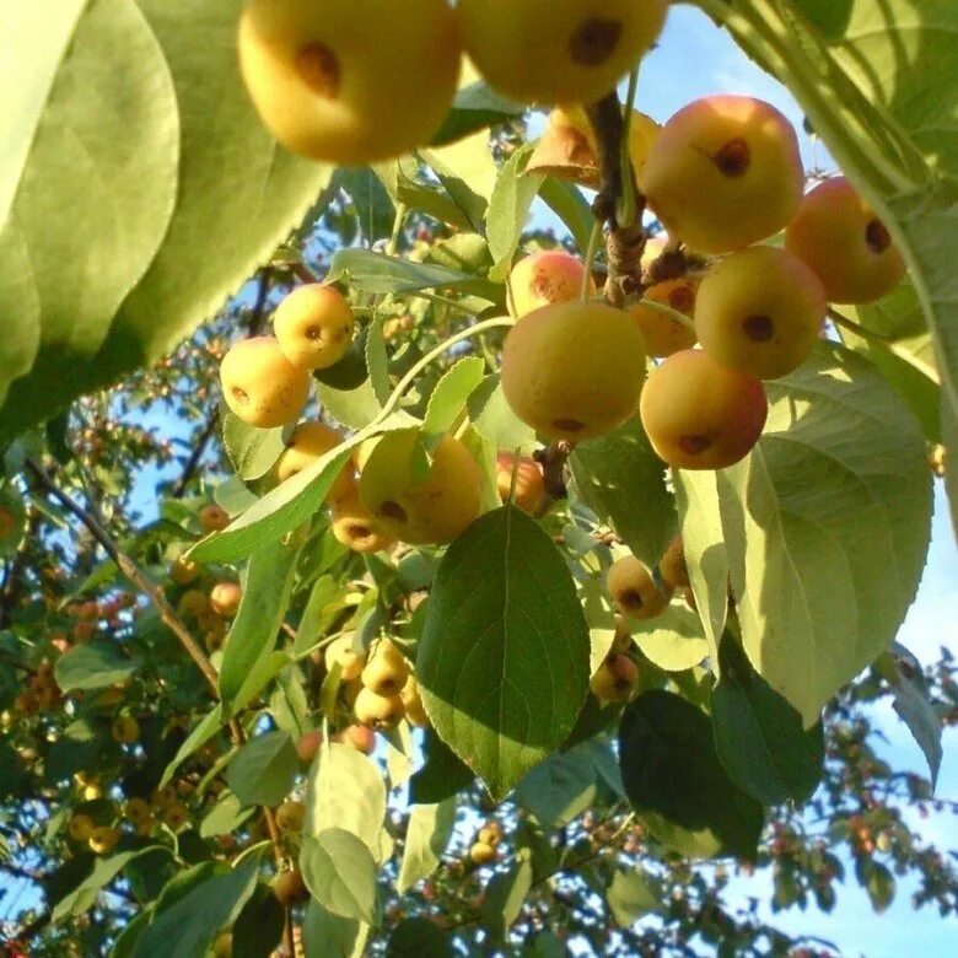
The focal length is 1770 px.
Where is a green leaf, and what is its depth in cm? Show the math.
Pixel: (824, 526)
Edge pixels: (806, 725), (846, 353)
Size in pixels = sqrt((846 - 806)^2 + (725 - 353)^2) = 374 px
Actual size: about 6.7 cm
Depth = focal length * actual size / size in pixels = 1770 * 6.7 / 374 = 31.7 cm
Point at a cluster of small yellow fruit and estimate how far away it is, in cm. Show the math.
Pixel: (722, 302)
Edge pixels: (542, 435), (840, 177)
Size in pixels = sqrt((840 - 542)^2 + (435 - 177)^2) = 394 px
Actual size: about 6.1 cm
Depth = focal length * actual size / size in pixels = 1770 * 6.1 / 394 = 27.4 cm
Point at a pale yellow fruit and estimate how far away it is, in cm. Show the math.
Pixel: (725, 173)
Edge pixels: (658, 218), (792, 128)
Size in pixels = sqrt((792 - 658)^2 + (218 - 128)^2) = 161 px
Actual size: about 2.4 cm
Depth = focal length * actual size / size in pixels = 1770 * 2.4 / 161 = 26.4 cm
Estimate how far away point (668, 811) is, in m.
0.47
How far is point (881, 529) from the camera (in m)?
0.31
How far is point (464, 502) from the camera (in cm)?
35.6
